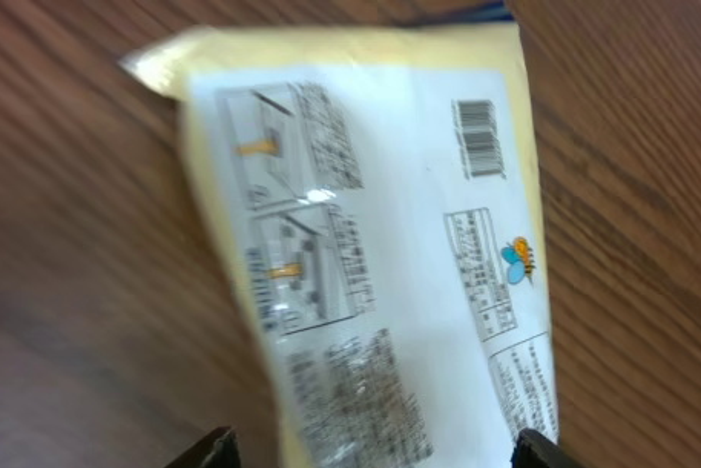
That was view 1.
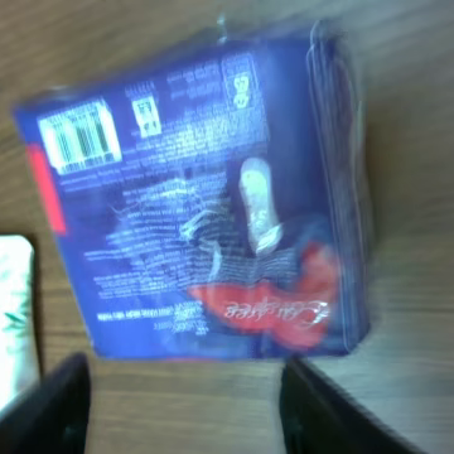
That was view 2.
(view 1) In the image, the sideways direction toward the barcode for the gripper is right.
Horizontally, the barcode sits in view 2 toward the left.
